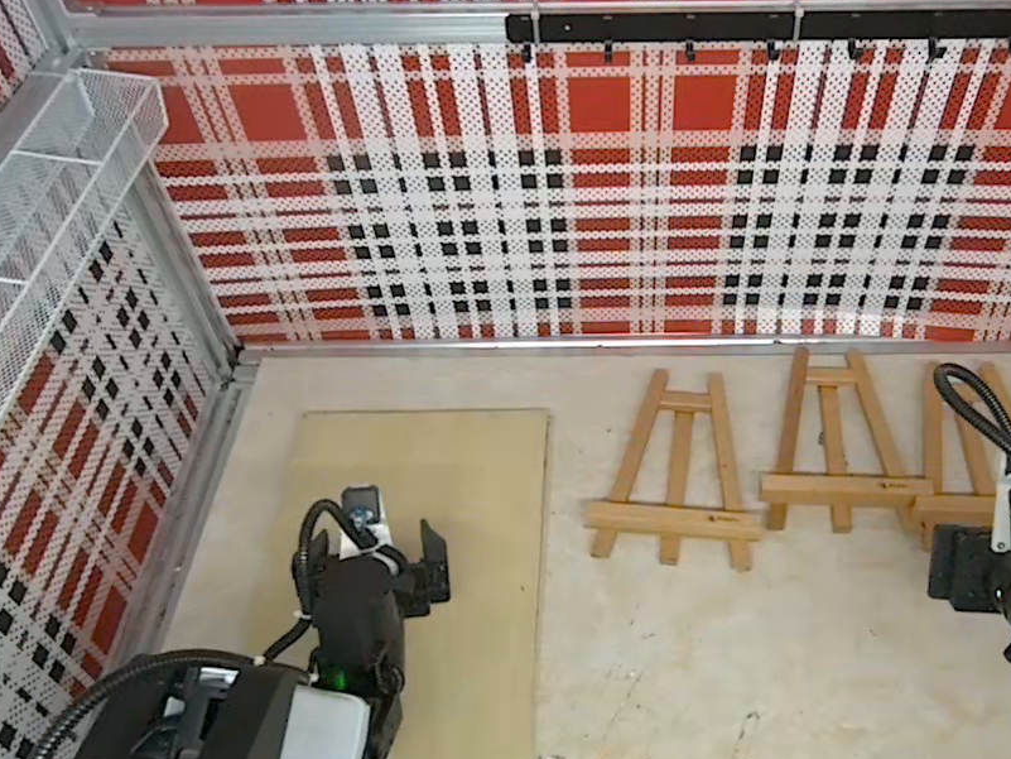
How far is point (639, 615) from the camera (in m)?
0.987
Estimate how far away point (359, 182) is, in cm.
108.5
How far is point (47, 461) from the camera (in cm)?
90.7
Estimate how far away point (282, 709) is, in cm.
51.6
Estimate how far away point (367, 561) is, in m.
0.760
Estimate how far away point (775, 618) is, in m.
0.993
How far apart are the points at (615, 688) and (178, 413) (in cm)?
66.8
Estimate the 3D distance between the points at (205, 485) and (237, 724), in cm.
70.0
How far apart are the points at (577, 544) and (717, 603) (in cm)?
16.9
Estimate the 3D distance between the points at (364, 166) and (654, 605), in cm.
59.9
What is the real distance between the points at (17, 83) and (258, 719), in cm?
70.8
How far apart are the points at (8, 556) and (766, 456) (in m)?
0.791
